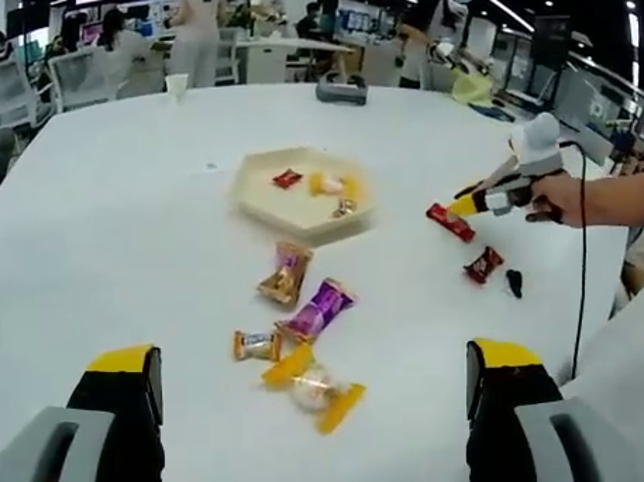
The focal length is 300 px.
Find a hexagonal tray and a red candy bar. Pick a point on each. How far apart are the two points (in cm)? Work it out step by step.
Hexagonal tray: pixel (292, 210), depth ≈ 45.6 cm
Red candy bar: pixel (458, 227), depth ≈ 45.6 cm
Difference across the image ≈ 27.7 cm
Depth difference = 45.6 - 45.6 = 0.0 cm
Total distance = sqrt(difference across the image^2 + depth difference^2) = sqrt(27.7^2 + 0.0^2) = 27.7 cm
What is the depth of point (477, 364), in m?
0.08
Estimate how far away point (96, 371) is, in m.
0.07
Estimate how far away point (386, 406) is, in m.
0.22
